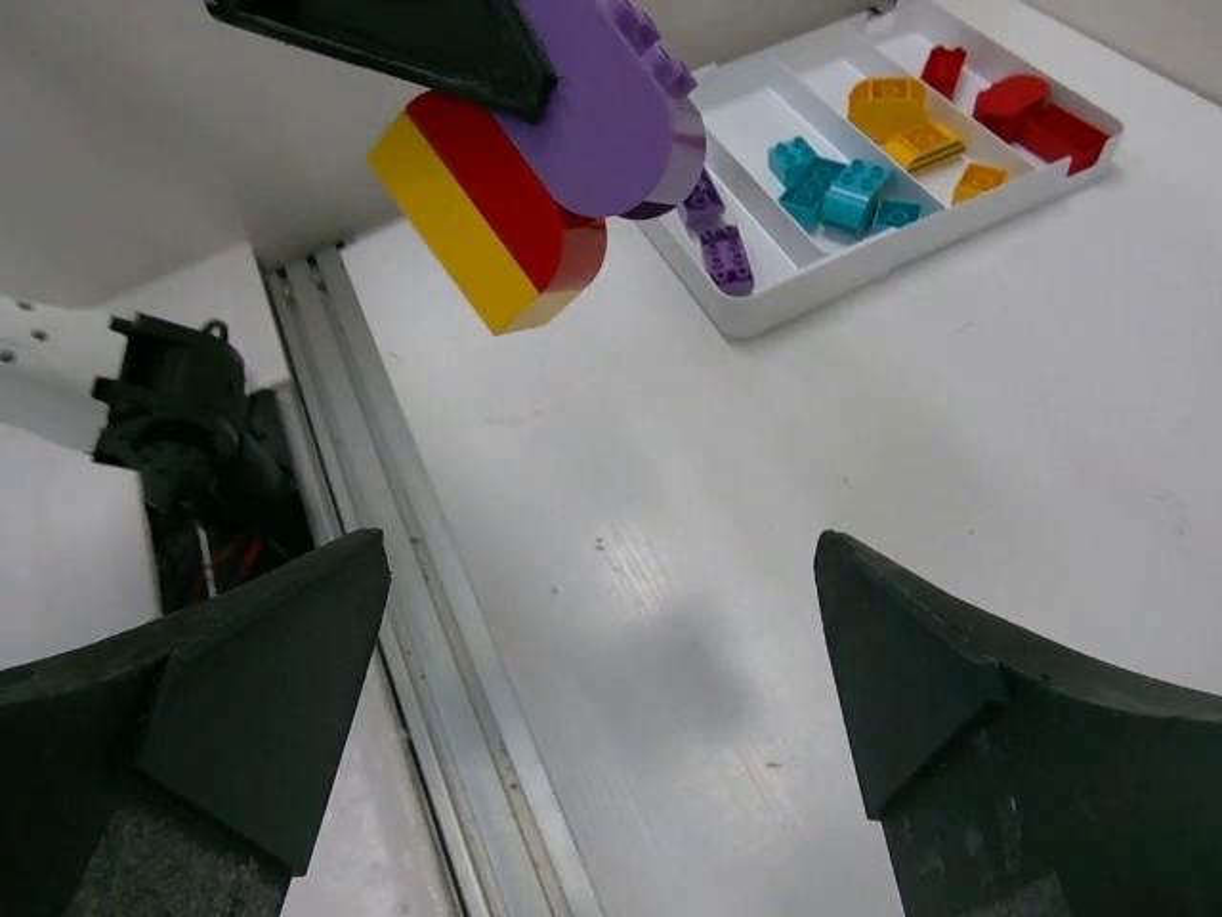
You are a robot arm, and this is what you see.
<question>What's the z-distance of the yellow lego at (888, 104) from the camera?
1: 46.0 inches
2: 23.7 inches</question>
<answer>2</answer>
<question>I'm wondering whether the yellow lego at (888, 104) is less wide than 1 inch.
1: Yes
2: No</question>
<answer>2</answer>
